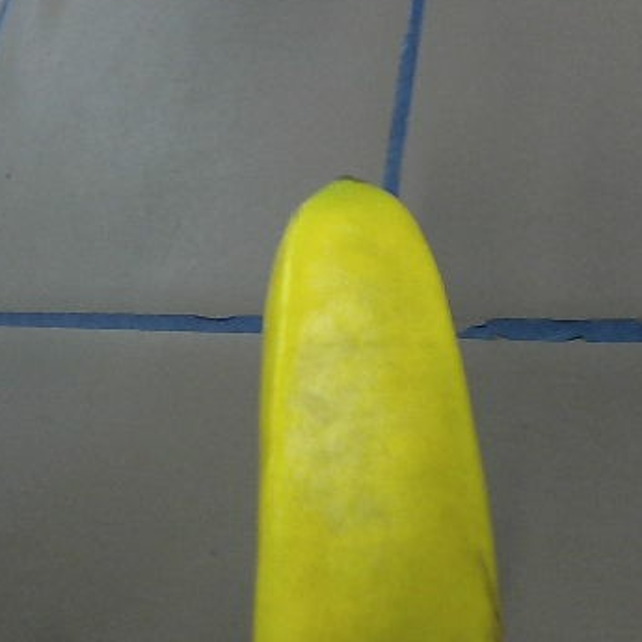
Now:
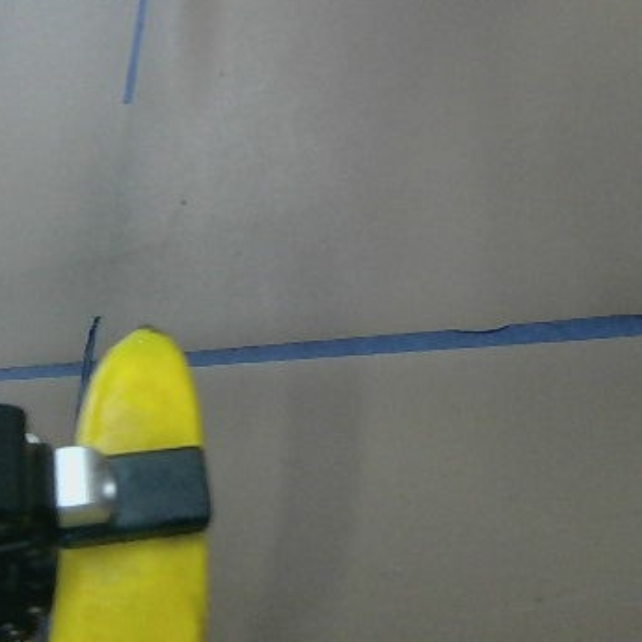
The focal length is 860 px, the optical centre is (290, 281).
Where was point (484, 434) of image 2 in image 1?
[198, 407]
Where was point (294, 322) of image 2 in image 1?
[74, 295]
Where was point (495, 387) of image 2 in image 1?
[214, 368]
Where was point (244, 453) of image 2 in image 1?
[12, 406]
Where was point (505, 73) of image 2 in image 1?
[275, 97]
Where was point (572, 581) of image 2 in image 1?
[235, 536]
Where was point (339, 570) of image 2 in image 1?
[66, 515]
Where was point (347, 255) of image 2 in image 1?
[126, 240]
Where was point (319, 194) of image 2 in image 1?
[115, 183]
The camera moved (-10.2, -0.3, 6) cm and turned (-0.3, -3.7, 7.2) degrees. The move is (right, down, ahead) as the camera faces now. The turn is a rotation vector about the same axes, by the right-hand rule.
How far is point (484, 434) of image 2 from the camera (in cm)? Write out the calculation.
Match in image 1: (198, 407)
Lens distortion: small
Corrected for the turn = (198, 407) rotated by (0.3, 3.7, -7.2) degrees = (270, 409)
Disparity in x = 270 - 484 = -214 px
Pixels from centre = 270 - 290 = -20 px
Depth = (focal length · move right - pixels from centre · move ahead) / disparity = (860 · (-10.2) - (-20) · 6) / (-214) = (-8772 - (-120)) / (-214) = -8652 / (-214) = 40.4 cm
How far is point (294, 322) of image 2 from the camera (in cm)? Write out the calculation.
Match in image 1: (74, 295)
Lens distortion: small
Corrected for the turn = (74, 295) rotated by (0.3, 3.7, -7.2) degrees = (135, 313)
Disparity in x = 135 - 294 = -159 px
Pixels from centre = 135 - 290 = -155 px
Depth = (focal length · move right - pixels from centre · move ahead) / disparity = (860 · (-10.2) - (-155) · 6) / (-159) = (-8772 - (-930)) / (-159) = -7842 / (-159) = 49.3 cm
